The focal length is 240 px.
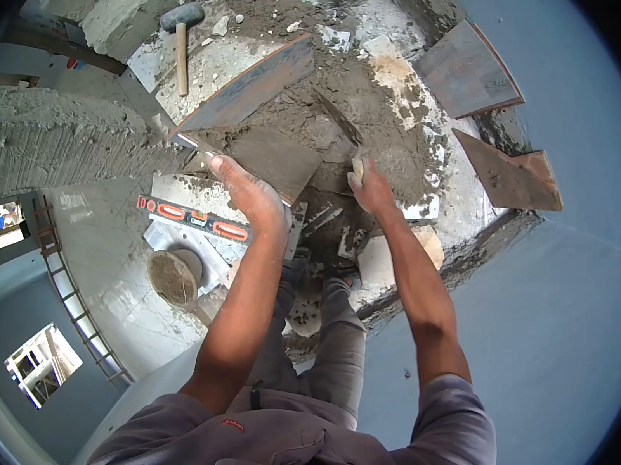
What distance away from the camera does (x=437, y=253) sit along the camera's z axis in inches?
32.04

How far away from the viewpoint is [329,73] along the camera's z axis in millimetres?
573

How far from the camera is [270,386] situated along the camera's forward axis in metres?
0.462

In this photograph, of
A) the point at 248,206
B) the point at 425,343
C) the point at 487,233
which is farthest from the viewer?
the point at 487,233

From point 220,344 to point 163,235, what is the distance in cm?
96.5

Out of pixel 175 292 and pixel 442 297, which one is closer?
pixel 442 297

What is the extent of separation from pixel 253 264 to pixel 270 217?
0.059 meters

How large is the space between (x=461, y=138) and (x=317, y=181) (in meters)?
0.664

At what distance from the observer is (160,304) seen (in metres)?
2.716

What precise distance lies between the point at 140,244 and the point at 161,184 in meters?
2.569

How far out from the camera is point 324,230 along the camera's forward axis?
0.981 m

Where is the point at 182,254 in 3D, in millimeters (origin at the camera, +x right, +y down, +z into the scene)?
(-544, 92, 910)

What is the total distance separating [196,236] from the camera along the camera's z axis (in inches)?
38.95

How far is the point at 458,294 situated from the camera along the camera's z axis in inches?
29.82

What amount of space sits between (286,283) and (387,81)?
886 millimetres

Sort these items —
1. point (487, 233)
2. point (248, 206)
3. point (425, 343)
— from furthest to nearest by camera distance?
point (487, 233) → point (425, 343) → point (248, 206)

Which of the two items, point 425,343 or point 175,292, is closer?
point 425,343

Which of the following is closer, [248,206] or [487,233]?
[248,206]

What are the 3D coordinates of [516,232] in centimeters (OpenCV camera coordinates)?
(85.4, -1.1, 70.8)

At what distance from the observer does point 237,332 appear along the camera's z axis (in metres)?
0.271

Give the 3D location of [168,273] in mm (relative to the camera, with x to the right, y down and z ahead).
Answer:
(-670, 192, 978)

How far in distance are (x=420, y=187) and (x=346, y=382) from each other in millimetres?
602

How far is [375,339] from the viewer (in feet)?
2.812
